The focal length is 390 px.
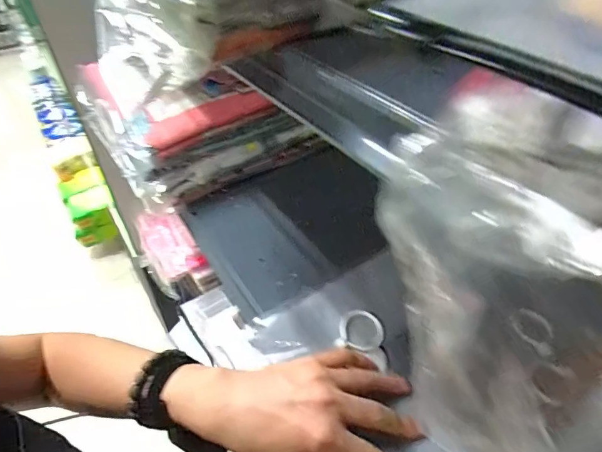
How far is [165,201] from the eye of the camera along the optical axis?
24.14 inches

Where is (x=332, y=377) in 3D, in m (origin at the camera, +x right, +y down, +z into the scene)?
(0.027, 0.131, 0.336)

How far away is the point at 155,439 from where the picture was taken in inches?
51.79

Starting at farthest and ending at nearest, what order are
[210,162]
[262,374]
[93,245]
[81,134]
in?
[81,134] > [93,245] > [210,162] > [262,374]

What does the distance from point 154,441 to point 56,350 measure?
3.654ft

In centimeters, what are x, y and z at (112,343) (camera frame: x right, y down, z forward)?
(-20.8, 12.9, 42.2)

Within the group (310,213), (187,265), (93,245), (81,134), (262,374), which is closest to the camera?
(262,374)

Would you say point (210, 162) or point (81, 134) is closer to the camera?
point (210, 162)

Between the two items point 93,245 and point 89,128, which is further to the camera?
point 93,245

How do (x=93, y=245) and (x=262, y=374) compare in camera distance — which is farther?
(x=93, y=245)

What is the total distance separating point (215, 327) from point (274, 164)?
13.92 inches

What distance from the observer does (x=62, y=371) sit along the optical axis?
0.400m

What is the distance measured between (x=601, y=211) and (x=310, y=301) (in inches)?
14.48

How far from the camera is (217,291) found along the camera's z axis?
854mm

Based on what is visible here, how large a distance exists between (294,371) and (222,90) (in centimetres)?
48.4

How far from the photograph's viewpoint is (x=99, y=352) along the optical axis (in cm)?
41.3

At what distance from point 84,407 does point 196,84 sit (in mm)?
474

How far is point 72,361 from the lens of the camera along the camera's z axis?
40.5cm

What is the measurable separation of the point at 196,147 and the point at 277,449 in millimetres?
449

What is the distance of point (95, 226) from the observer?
2066 millimetres

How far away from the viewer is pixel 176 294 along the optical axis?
907 millimetres

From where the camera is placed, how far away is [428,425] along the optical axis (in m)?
0.345

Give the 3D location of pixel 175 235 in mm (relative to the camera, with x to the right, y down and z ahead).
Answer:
(-304, 23, 931)
